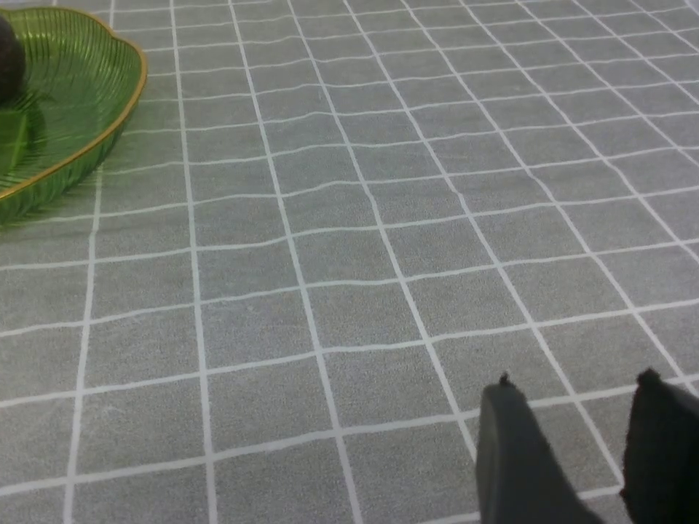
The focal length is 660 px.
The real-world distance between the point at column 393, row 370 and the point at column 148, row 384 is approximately 4.0 inches.
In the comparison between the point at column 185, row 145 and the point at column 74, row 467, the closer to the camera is the point at column 74, row 467.
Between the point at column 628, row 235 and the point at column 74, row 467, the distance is 11.0 inches.
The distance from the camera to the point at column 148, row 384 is 10.4 inches.
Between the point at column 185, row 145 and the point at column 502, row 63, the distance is 9.5 inches.
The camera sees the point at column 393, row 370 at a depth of 10.8 inches.
